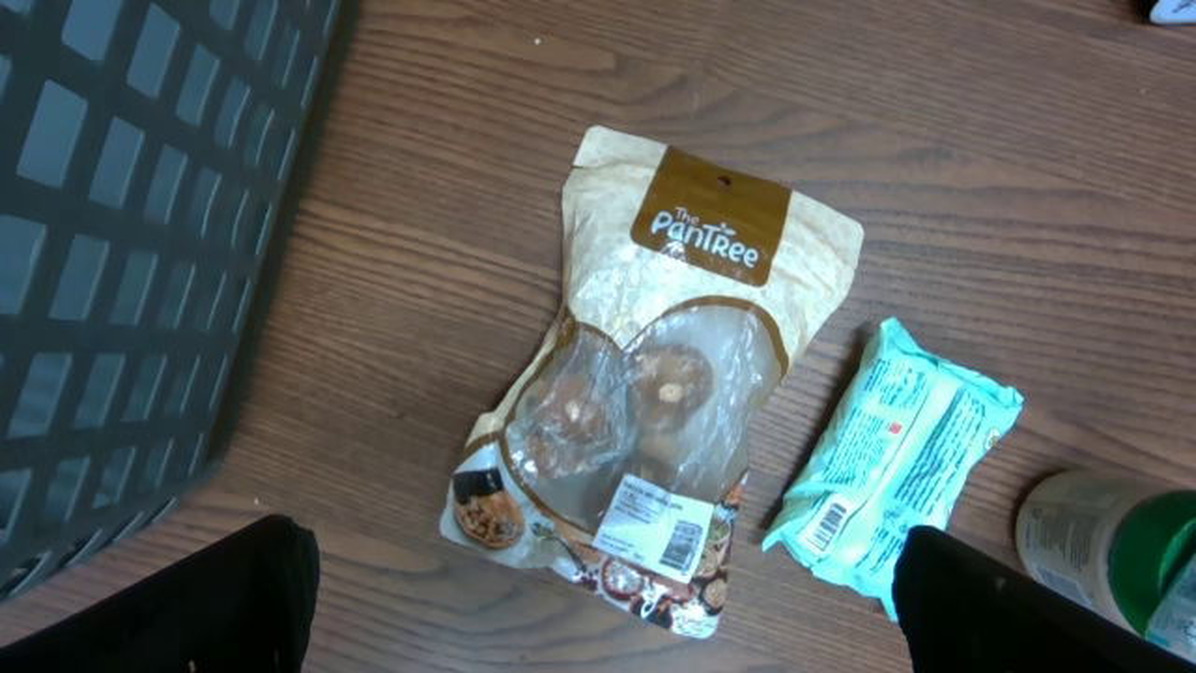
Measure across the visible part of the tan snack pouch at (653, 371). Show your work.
Actual span: about 21.7 cm
Edge pixels: (571, 581), (732, 172)
Span in the image = sqrt((732 - 571)^2 + (581 - 172)^2) = 440 px
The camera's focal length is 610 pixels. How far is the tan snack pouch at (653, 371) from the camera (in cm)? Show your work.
Distance = focal length * actual span / span in the image = 610 * 21.7 / 440 = 30.1 cm
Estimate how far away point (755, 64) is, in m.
0.326
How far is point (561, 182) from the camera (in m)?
0.323
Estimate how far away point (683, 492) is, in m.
0.280
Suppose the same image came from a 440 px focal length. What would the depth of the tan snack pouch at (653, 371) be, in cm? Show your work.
Distance = focal length * actual span / span in the image = 440 * 21.7 / 440 = 21.7 cm
